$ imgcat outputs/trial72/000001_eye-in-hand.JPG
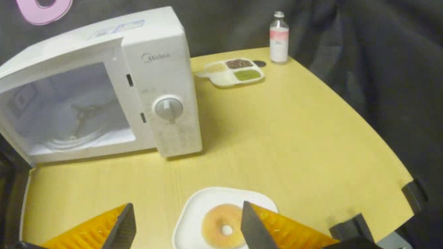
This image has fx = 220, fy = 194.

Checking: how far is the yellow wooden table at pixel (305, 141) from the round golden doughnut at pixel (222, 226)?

about 24.3 cm

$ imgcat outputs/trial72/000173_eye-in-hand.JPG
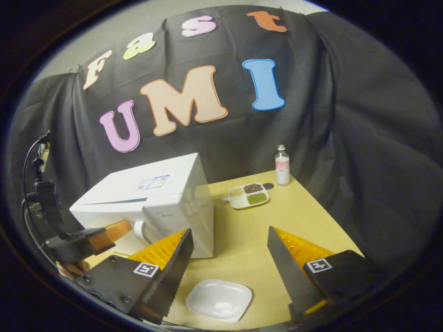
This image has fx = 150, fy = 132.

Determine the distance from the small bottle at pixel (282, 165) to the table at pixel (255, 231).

about 30.7 cm

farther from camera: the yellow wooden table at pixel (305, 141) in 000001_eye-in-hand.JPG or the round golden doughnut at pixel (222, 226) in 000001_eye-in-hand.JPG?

the yellow wooden table

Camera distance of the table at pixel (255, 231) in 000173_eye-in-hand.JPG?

about 41.1 cm

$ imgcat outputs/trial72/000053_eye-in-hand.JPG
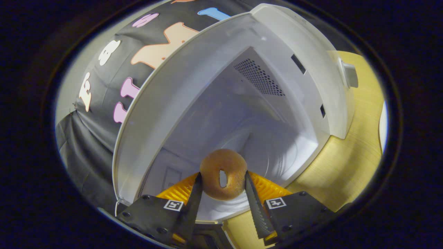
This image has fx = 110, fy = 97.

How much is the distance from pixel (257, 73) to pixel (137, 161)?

about 14.7 cm

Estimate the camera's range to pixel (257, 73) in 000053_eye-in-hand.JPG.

about 9.7 cm

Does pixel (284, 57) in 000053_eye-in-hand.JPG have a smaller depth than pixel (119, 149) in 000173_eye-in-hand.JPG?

yes

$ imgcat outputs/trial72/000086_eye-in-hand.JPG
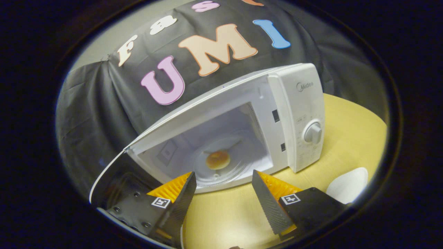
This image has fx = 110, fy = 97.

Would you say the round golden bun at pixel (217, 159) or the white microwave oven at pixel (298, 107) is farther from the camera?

the round golden bun

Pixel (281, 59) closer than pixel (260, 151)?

no

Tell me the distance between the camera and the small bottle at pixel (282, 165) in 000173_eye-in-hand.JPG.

about 55.3 cm

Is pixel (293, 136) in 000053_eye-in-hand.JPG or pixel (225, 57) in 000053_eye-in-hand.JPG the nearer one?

pixel (225, 57) in 000053_eye-in-hand.JPG

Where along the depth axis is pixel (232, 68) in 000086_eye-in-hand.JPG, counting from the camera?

about 51.0 cm

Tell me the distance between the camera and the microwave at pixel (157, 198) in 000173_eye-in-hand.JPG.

about 26.1 cm

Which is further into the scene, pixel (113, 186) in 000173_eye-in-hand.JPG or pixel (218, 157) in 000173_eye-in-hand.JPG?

pixel (218, 157) in 000173_eye-in-hand.JPG

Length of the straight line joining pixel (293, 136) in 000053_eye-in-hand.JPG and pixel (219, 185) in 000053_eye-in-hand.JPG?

about 16.0 cm

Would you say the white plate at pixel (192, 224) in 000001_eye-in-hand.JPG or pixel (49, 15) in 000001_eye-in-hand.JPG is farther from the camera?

pixel (49, 15) in 000001_eye-in-hand.JPG

